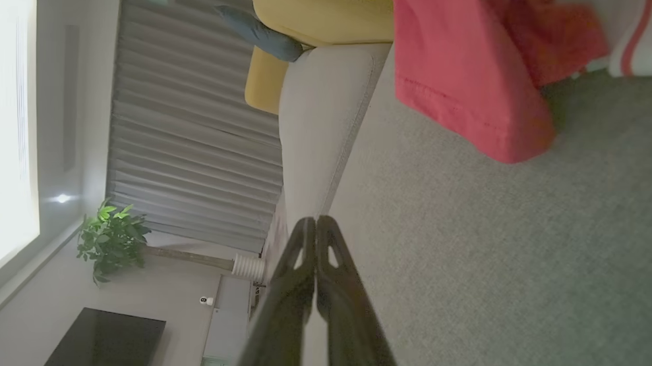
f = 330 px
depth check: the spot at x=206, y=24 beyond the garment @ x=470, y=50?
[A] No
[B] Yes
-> [B]
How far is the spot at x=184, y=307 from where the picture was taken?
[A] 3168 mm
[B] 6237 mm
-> [A]
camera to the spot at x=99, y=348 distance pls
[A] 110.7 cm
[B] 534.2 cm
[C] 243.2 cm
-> [C]
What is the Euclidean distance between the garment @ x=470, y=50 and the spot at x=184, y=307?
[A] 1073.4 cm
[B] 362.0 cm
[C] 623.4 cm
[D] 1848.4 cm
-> [B]
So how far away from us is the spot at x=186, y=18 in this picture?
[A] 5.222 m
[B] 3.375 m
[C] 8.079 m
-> [B]
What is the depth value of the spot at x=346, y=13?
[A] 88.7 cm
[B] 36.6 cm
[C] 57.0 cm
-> [C]
